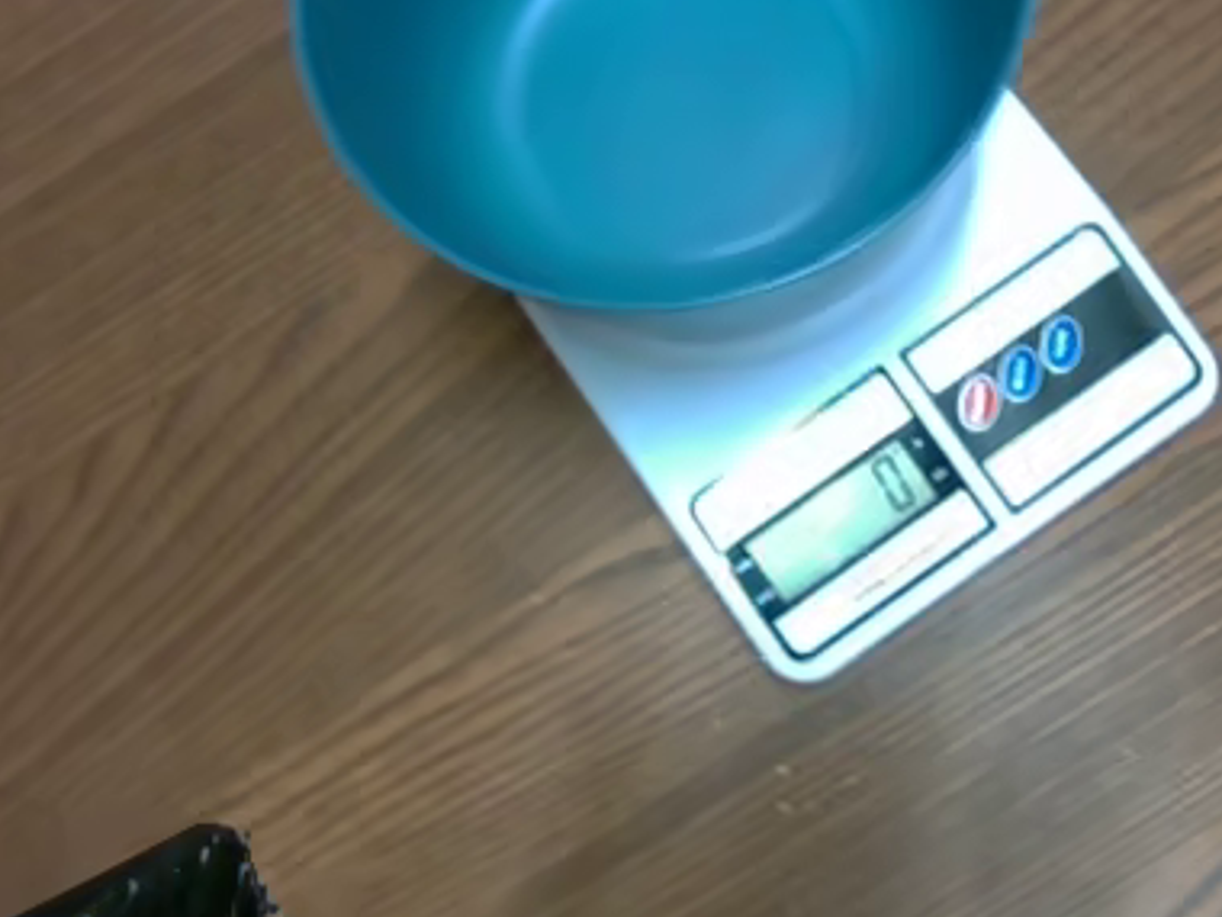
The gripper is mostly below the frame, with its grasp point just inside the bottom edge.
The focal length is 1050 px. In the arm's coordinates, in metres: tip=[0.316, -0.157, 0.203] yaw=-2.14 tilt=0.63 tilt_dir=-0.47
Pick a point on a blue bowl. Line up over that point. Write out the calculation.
Blue bowl: pixel (641, 114)
Going straight down, the gripper lands at: (817, 762)
Gap right in the image ≈ -0.048 m
Gap up in the image ≈ 0.177 m
Image right, in the arm's axes = (cos(yaw), sin(yaw)) = (cos(-2.14), sin(-2.14)) = (-0.539, -0.842)
Image up, in the arm's axes = (-sin(yaw), cos(yaw)) = (0.842, -0.539)
Move = gap right × image right + gap up × image up = -0.048 × (-0.539, -0.842) + 0.177 × (0.842, -0.539) = (0.175, -0.055) m
New position = tip + move = (0.316, -0.157) + (0.175, -0.055) = (0.491, -0.212) m
Length of the move = √(0.175² + (-0.055)²) = 0.183 m
Already lined up (within 0.02 m)? 0.183 ≥ 0.02, so no
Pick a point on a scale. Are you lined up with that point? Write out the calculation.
Scale: pixel (876, 416)
Going straight down, the gripper lands at: (817, 762)
Gap right in the image ≈ 0.017 m
Gap up in the image ≈ 0.096 m
Image right, in the arm's axes = (cos(yaw), sin(yaw)) = (cos(-2.14), sin(-2.14)) = (-0.539, -0.842)
Image up, in the arm's axes = (-sin(yaw), cos(yaw)) = (0.842, -0.539)
Move = gap right × image right + gap up × image up = 0.017 × (-0.539, -0.842) + 0.096 × (0.842, -0.539) = (0.072, -0.066) m
New position = tip + move = (0.316, -0.157) + (0.072, -0.066) = (0.388, -0.223) m
Length of the move = √(0.072² + (-0.066)²) = 0.098 m
Lined up (within 0.02 m)? 0.098 ≥ 0.02, so no
